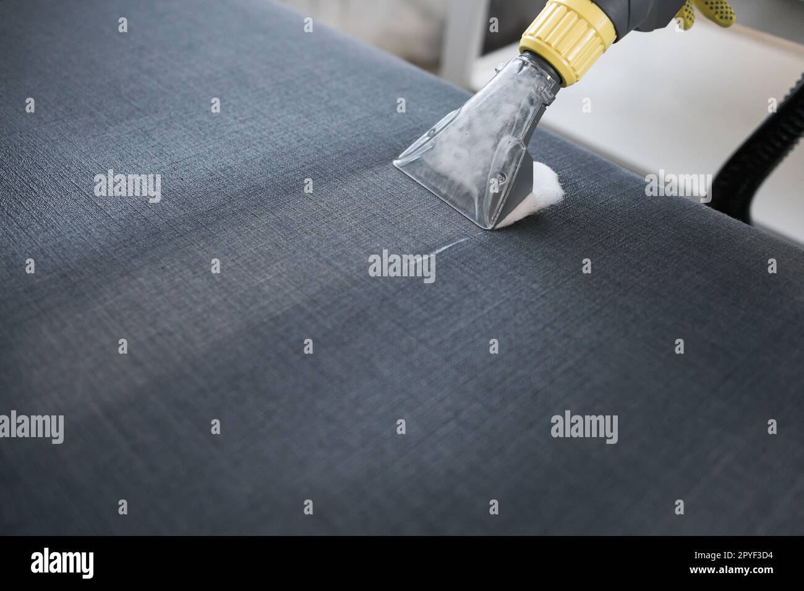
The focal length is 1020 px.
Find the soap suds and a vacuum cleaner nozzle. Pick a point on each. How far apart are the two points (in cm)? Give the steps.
Soap suds: pixel (537, 195), depth ≈ 78.8 cm
Vacuum cleaner nozzle: pixel (485, 143), depth ≈ 76.8 cm
Gap across the image ≈ 5.6 cm
Depth gap = 78.8 - 76.8 = 2.0 cm
Straight-line distance = √(gap across the image² + depth gap²) = √(5.6² + 2.0²) = 5.9 cm
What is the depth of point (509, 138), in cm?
76.0
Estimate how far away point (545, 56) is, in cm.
73.3
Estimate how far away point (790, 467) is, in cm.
61.9
